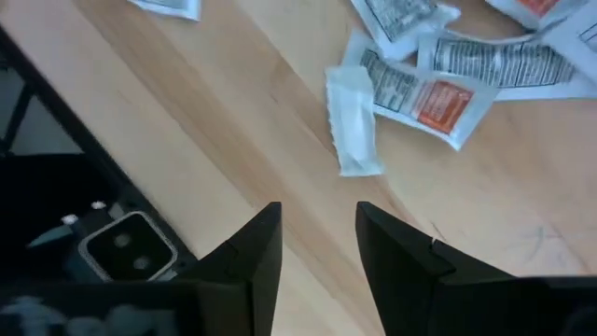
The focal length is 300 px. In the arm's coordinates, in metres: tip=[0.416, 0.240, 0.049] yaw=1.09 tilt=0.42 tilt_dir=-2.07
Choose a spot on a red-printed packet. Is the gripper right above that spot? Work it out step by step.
Red-printed packet: pixel (424, 94)
Spot straight below the gripper: (361, 168)
Offset right in the image ≈ 0.026 m
Offset up in the image ≈ 0.039 m
Image right, in the arm's axes = (cos(yaw), sin(yaw)) = (cos(1.09), sin(1.09)) = (0.462, 0.887)
Image up, in the arm's axes = (-sin(yaw), cos(yaw)) = (-0.887, 0.462)
Move = offset right × image right + offset up × image up = 0.026 × (0.462, 0.887) + 0.039 × (-0.887, 0.462) = (-0.023, 0.041) m
Target = tip + move = (0.416, 0.240) + (-0.023, 0.041) = (0.393, 0.281) m
Length of the move = √((-0.023)² + 0.041²) = 0.047 m
Lined up (within 0.02 m)? 0.047 ≥ 0.02, so no
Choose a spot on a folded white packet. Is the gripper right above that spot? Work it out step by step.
Folded white packet: pixel (355, 133)
Spot straight below the gripper: (361, 168)
Offset right in the image ≈ -0.004 m
Offset up in the image ≈ 0.019 m
Image right, in the arm's axes = (cos(yaw), sin(yaw)) = (cos(1.09), sin(1.09)) = (0.462, 0.887)
Image up, in the arm's axes = (-sin(yaw), cos(yaw)) = (-0.887, 0.462)
Move = offset right × image right + offset up × image up = -0.004 × (0.462, 0.887) + 0.019 × (-0.887, 0.462) = (-0.019, 0.005) m
Target = tip + move = (0.416, 0.240) + (-0.019, 0.005) = (0.397, 0.245) m
Length of the move = √((-0.019)² + 0.005²) = 0.01965 m
Lined up (within 0.02 m)? 0.01965 < 0.02, so yes
